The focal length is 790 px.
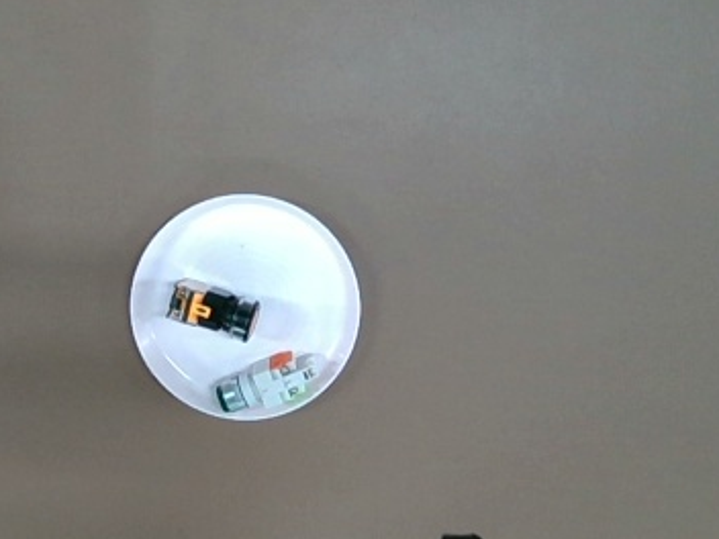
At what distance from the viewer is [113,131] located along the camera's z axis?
611 mm

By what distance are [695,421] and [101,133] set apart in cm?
54.1

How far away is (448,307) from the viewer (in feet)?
2.156

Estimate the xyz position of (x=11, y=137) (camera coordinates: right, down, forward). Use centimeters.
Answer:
(-27.9, -10.6, 60.4)

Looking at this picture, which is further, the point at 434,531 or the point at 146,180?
the point at 434,531

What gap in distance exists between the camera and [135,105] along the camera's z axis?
23.99 inches

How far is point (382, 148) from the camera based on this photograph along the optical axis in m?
0.632

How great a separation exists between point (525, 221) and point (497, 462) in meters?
0.203

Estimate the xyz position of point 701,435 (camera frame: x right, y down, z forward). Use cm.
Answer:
(28.1, 13.8, 69.3)

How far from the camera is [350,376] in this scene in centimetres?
65.9

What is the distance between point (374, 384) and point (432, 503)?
115 mm

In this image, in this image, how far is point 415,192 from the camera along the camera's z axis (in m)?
0.640

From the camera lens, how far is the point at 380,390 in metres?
0.663

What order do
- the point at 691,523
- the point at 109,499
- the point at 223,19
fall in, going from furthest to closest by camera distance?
the point at 691,523 → the point at 109,499 → the point at 223,19

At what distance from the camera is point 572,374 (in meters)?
0.675

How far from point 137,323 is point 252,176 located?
0.150 m

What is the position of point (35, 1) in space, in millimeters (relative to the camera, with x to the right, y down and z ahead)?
(-253, -211, 590)

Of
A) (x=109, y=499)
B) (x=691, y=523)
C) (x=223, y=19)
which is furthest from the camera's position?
(x=691, y=523)

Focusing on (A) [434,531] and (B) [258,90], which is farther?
(A) [434,531]

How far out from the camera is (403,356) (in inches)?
26.00

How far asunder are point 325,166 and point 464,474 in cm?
28.4

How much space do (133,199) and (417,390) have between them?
28.1 cm

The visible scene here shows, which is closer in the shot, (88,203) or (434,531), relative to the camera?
(88,203)
